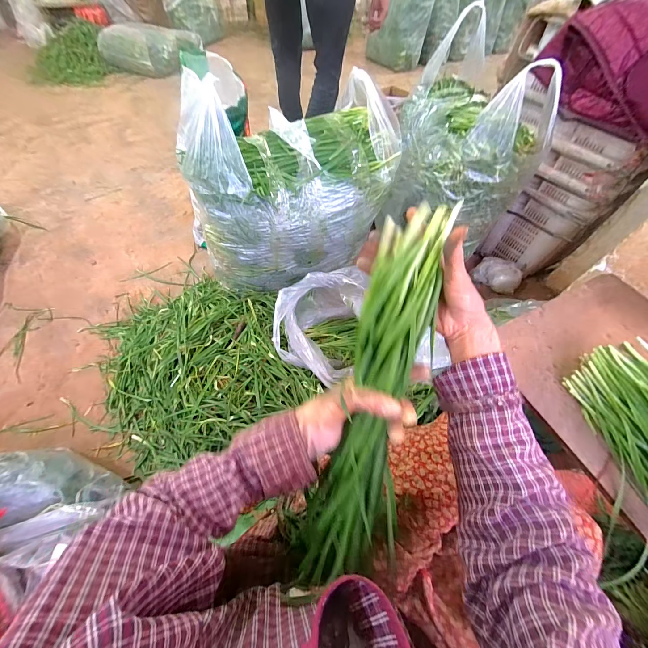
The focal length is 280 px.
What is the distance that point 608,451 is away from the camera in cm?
47.5

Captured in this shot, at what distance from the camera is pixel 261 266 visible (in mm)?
882

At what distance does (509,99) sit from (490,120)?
5.2 cm

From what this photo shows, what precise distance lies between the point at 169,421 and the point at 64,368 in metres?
0.487

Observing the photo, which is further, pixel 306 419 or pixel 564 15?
pixel 564 15

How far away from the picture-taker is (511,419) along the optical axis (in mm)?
281

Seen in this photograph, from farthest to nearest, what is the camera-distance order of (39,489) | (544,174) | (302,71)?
1. (302,71)
2. (544,174)
3. (39,489)

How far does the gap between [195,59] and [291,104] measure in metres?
0.777

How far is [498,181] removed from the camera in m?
0.810

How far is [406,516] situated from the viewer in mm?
387

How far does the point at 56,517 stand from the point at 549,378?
3.562ft

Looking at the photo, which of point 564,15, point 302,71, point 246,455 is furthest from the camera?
point 302,71

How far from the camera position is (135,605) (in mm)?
188

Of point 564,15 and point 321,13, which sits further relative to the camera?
point 321,13

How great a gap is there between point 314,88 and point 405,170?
0.848 m

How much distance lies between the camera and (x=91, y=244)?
51.77 inches

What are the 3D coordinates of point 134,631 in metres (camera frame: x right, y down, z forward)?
(-0.110, 0.179, 0.161)

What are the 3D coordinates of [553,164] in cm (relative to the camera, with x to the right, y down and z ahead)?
(77.1, -53.8, 92.9)

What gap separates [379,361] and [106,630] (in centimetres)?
26.5

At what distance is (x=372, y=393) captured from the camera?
0.291 metres

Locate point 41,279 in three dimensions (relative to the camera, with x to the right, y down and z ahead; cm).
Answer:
(-116.8, -18.2, 114.1)

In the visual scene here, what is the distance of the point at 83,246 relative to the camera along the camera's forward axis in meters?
1.306

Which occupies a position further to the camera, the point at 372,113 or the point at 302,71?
the point at 302,71
